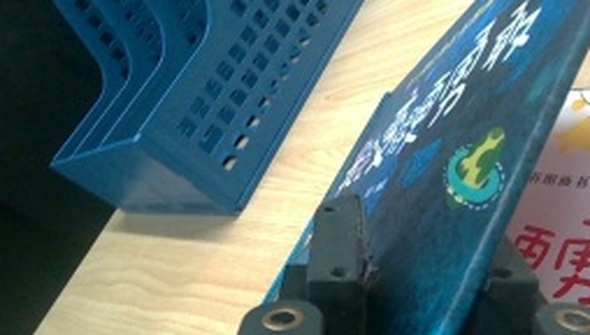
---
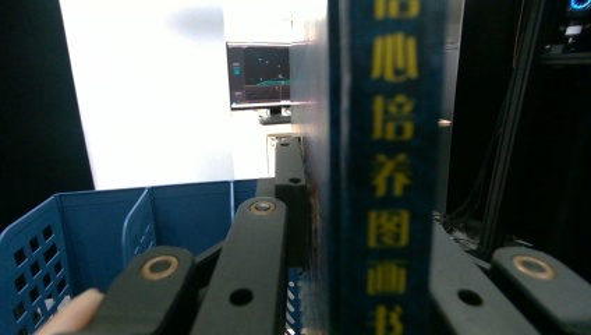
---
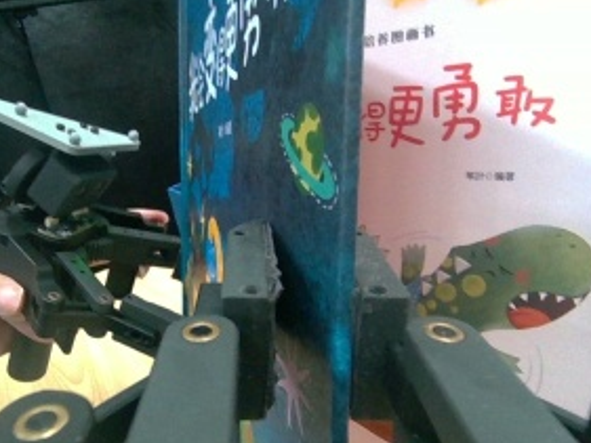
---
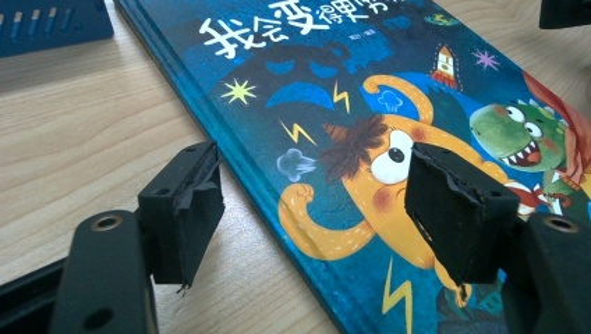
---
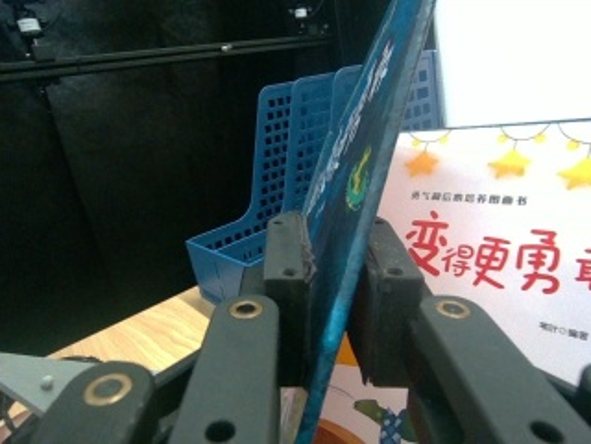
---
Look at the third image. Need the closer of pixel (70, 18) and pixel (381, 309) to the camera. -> pixel (381, 309)
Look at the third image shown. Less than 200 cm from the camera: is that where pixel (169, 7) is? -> yes
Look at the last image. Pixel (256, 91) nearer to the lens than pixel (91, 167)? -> no
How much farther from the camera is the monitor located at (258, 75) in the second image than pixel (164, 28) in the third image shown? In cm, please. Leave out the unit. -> 42.5
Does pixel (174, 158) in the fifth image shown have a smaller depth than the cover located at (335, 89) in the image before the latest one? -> no
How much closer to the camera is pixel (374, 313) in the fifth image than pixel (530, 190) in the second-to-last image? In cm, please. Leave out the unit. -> 7.5
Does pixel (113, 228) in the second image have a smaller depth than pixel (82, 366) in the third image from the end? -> yes
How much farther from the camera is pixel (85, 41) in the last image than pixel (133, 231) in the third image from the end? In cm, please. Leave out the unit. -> 81.4
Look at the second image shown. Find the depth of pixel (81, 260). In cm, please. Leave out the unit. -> 30.6
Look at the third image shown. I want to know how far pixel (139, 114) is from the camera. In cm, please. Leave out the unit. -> 126.6
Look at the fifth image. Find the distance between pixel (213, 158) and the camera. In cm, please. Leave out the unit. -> 137.4
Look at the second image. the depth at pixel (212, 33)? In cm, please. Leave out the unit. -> 145.8
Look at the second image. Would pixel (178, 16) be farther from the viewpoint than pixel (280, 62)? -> no
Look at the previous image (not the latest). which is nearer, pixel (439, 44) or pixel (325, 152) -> pixel (325, 152)
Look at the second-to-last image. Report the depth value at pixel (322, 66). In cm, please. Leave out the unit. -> 17.1
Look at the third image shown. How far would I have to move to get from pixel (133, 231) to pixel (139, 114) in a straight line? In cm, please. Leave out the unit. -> 109.2
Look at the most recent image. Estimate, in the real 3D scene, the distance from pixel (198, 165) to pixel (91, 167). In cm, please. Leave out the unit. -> 33.0
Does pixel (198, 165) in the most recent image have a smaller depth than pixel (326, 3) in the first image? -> no
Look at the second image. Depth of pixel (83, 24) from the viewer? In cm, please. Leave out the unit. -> 117.0
